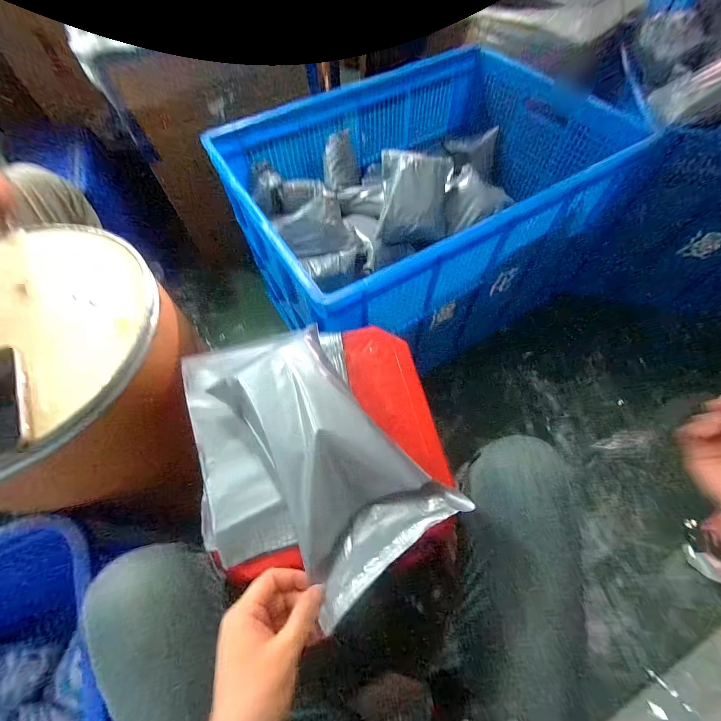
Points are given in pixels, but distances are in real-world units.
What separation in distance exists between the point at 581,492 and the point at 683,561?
22.5 cm

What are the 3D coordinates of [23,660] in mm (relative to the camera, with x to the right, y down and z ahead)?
(-651, 580, 640)

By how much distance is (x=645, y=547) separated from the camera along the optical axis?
0.786 meters

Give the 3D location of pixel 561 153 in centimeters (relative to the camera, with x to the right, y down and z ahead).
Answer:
(57.8, -59.4, 95.2)

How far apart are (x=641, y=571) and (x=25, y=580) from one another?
4.378ft

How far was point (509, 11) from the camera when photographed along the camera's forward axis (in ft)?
3.272

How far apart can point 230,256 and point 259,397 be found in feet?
3.178

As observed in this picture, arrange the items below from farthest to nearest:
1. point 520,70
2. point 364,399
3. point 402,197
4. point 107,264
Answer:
1. point 520,70
2. point 402,197
3. point 107,264
4. point 364,399

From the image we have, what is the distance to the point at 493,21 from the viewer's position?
3.332 feet

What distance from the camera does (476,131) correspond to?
1.107 meters

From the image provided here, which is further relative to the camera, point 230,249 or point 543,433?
point 230,249

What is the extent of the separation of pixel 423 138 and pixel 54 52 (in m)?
1.417

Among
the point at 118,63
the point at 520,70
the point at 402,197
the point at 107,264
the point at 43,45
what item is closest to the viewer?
the point at 107,264

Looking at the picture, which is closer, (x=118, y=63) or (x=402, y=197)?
(x=402, y=197)

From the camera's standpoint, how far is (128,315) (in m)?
0.458

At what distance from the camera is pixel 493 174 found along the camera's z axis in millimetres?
1147

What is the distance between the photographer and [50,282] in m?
0.493

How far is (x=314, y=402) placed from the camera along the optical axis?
35.4 cm

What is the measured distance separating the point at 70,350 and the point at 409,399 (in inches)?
18.20

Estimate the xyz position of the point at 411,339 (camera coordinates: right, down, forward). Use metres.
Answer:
(0.122, -0.050, 0.795)

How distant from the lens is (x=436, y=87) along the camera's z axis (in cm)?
104.8

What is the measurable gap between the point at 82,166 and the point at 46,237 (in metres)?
0.741

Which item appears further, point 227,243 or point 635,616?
point 227,243
